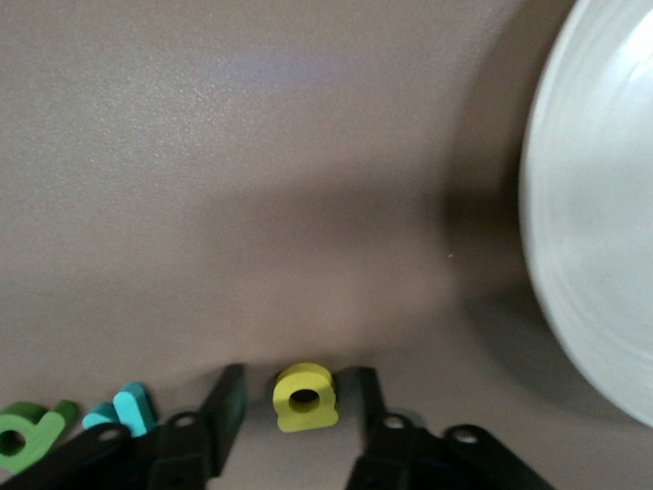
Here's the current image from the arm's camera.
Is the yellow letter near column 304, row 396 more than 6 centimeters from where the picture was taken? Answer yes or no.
Yes.
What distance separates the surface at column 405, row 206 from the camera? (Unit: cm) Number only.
14.4
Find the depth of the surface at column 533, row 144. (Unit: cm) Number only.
11.4
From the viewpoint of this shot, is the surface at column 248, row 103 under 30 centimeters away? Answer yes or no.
Yes.
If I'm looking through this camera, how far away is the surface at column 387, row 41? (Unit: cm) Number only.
13.4
